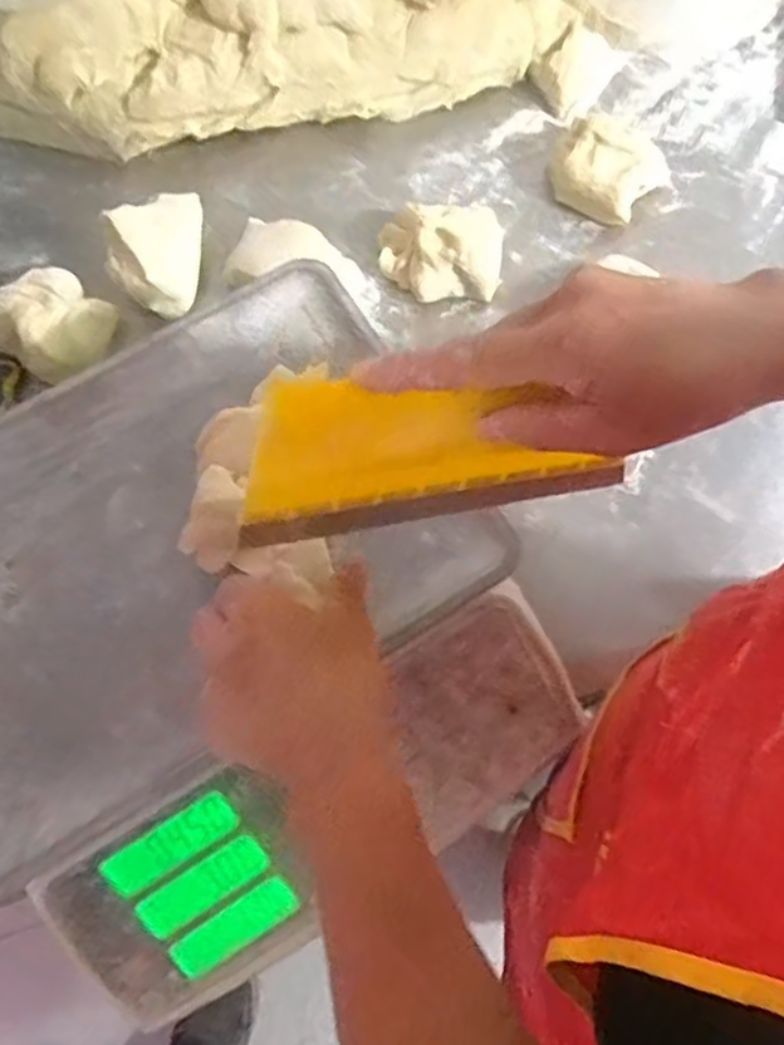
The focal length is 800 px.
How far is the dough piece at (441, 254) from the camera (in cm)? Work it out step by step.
Endpoints: (378, 253), (502, 253)
Actual span ≈ 9.4 cm
Apparent span = 502 − 378 = 124 px
Distance = focal length × actual span ÷ apparent span = 800 × 9.4 ÷ 124 = 60.6 cm
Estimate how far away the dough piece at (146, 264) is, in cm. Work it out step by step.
Endpoints: (164, 193), (165, 319)
Actual span ≈ 9.6 cm
Apparent span = √((165 − 164)² + (319 − 193)²) = 126 px
Distance = focal length × actual span ÷ apparent span = 800 × 9.6 ÷ 126 = 61.0 cm
